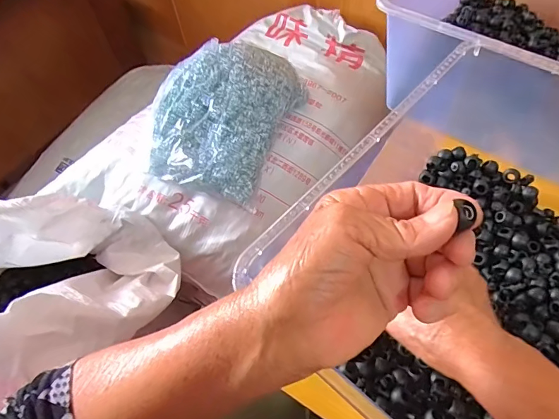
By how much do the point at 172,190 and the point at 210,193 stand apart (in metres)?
0.06

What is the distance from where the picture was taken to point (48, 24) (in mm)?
995

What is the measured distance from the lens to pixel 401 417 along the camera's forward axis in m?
0.31

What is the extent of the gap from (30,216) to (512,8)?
2.258 feet

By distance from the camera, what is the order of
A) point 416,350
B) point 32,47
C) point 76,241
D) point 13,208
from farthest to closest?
point 32,47, point 76,241, point 13,208, point 416,350

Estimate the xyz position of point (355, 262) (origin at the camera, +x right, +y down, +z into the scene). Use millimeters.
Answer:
(36, 25, 190)

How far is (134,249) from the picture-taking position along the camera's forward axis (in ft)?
1.78

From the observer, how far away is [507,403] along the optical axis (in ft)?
0.72

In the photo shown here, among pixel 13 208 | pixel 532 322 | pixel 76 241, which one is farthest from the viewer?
pixel 76 241

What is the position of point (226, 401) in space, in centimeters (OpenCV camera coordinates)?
(-2.8, 10.1, 21.3)

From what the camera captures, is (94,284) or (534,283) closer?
(534,283)

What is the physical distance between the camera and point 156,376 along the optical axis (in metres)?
0.22

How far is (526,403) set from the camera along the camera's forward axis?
0.21 meters

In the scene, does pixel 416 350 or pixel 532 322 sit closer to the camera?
pixel 416 350

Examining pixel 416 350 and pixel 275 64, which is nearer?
pixel 416 350

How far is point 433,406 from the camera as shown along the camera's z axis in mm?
310

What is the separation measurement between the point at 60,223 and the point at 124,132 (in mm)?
162

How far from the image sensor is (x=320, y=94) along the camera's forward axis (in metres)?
0.64

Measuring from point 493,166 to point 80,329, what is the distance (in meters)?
0.43

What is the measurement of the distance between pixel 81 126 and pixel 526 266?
892 mm

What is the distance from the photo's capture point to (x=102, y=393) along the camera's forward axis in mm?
237

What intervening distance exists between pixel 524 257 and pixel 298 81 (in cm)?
37.3

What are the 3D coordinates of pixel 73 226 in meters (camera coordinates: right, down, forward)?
(-0.270, 0.022, 0.530)
